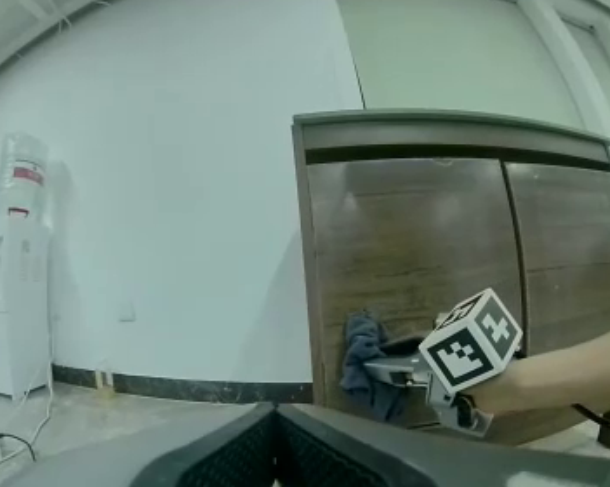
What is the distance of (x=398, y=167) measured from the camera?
42.7 centimetres

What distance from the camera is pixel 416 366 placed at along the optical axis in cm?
28.2

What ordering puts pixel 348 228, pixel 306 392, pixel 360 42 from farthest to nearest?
pixel 360 42, pixel 306 392, pixel 348 228

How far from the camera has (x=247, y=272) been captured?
0.929 metres

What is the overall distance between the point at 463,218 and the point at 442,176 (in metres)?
0.077

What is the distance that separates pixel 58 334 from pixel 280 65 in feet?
5.446

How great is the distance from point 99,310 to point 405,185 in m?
1.233

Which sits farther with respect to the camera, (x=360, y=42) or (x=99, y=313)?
(x=360, y=42)

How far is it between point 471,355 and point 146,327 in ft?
3.539

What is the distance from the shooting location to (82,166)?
3.392 ft

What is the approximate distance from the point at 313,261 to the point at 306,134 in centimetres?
21.6

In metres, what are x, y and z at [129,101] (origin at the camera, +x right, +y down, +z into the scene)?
(-0.845, -0.741, 1.078)

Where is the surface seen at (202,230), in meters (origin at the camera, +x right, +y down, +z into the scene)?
(-0.390, -0.056, 0.959)

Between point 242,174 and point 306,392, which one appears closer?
point 306,392

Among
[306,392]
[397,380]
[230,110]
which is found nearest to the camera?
[397,380]

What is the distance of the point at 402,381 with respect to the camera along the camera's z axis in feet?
0.978

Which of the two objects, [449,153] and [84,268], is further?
[84,268]

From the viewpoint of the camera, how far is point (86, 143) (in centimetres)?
105.4

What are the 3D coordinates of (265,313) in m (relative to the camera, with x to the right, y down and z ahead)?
(-0.141, 0.251, 0.904)

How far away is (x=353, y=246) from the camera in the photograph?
406mm

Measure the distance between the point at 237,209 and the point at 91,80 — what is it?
1.288 metres

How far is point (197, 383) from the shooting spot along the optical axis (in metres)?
0.866

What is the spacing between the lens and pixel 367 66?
4.217 feet
